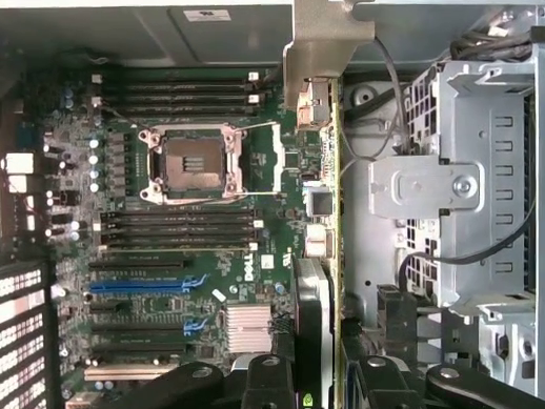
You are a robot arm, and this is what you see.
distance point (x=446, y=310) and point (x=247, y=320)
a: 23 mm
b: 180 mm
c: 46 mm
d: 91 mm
b: 180 mm
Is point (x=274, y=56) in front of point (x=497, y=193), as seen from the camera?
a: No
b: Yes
a: No
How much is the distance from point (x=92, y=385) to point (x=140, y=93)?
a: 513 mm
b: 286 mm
b: 286 mm
